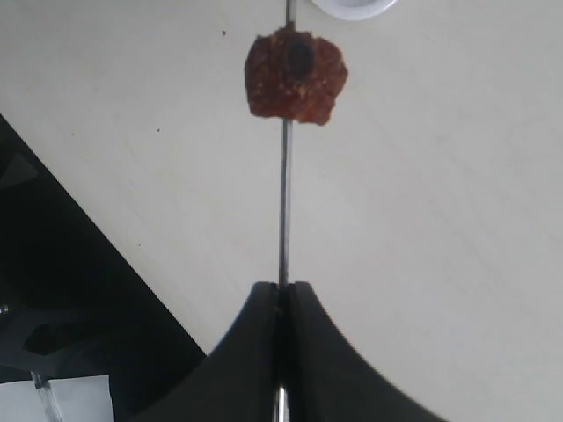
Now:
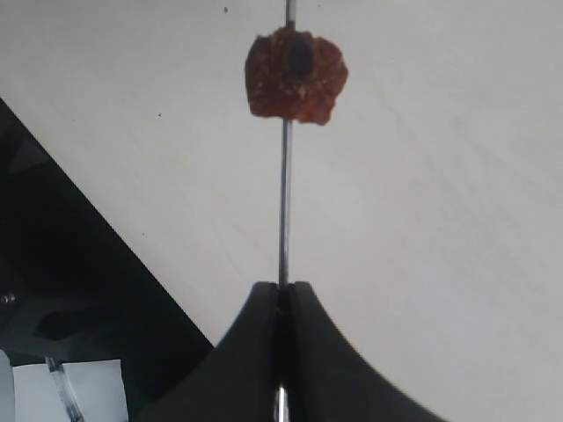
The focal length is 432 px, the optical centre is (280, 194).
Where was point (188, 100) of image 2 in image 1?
[187, 117]
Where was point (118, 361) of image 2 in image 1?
[106, 377]
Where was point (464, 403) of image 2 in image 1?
[451, 408]
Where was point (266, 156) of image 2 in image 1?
[261, 170]
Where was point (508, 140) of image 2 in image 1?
[487, 156]
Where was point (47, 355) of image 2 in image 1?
[34, 371]
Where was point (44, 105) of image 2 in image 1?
[44, 119]
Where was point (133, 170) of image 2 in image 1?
[131, 184]
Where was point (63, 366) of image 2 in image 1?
[50, 382]
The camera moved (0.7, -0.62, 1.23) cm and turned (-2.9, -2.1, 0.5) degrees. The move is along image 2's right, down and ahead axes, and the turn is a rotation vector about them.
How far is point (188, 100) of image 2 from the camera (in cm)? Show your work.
Same point in image 1: (187, 117)
Lens distortion: small
Without the rotation = (187, 117) rotated by (2.9, 2.1, -0.5) degrees = (202, 96)
Shift in x = 202 − 188 = 14 px
Pixels from centre = 202 − 280 = -78 px
Depth = (focal length × move right − pixels from centre × move ahead) / shift = (432 × 0.7 − (-78) × 1.23) / 14 = (302.4 − (-95.94)) / 14 = 398.34 / 14 = 28.5 cm
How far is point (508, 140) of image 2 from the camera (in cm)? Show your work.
Same point in image 1: (487, 156)
Lens distortion: small
Without the rotation = (487, 156) rotated by (2.9, 2.1, -0.5) degrees = (508, 131)
Shift in y = 131 − 140 = -9 px, too small to triangulate
Depth ≈ 21.3 cm
